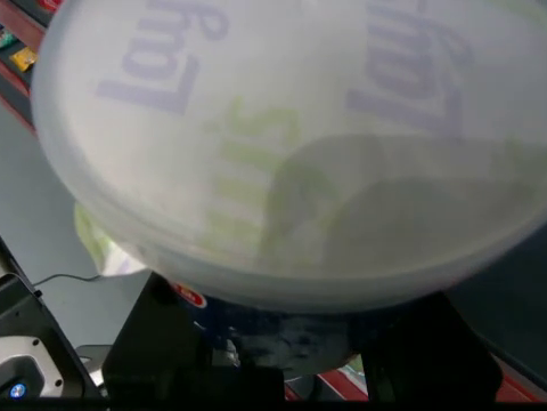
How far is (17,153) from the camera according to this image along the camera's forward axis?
4.934 feet

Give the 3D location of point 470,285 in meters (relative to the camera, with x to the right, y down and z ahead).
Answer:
(0.140, 0.058, 0.281)

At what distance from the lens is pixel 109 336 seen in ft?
3.826

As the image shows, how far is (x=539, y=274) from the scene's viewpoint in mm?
284

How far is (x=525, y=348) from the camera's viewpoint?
25.9cm

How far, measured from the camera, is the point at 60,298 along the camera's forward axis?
4.022ft

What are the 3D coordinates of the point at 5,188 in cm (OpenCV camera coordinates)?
(-107.1, -6.6, 142.9)

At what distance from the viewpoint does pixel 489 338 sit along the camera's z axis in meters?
0.264

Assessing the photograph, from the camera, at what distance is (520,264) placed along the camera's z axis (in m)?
0.288

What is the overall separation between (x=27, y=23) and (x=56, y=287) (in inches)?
39.08

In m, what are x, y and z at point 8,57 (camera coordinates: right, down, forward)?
(-0.784, -0.438, 1.062)

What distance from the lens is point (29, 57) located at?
104.2 centimetres

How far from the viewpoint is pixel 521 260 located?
0.949ft
